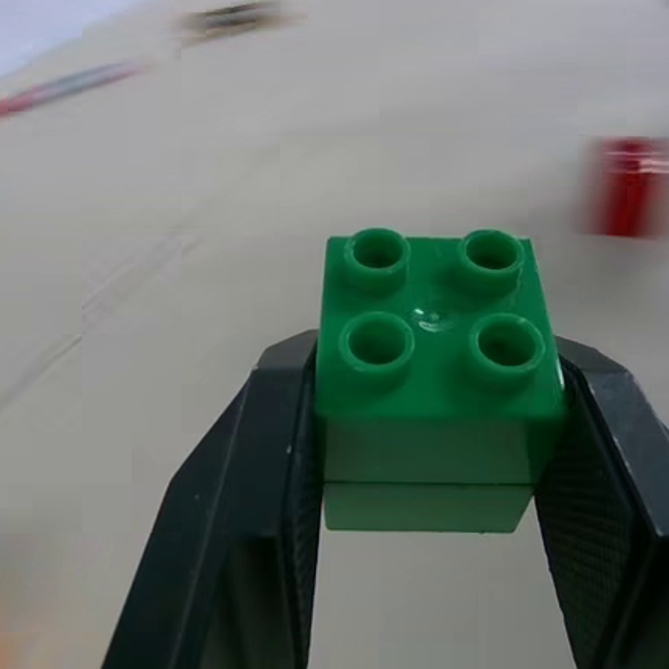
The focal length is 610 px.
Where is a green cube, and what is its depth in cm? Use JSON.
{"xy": [435, 373], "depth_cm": 7.7}
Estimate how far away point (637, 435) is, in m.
0.066
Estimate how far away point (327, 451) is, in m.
0.081
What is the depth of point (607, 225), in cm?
29.2
